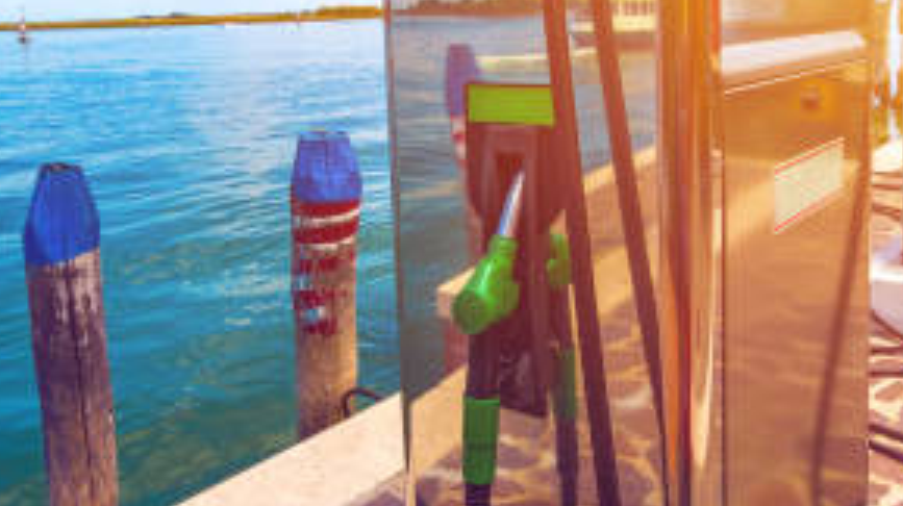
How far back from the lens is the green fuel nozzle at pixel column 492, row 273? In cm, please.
Around 127.0 cm.
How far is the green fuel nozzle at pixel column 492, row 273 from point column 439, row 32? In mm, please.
I'd say 316 mm.
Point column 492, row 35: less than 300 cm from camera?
yes
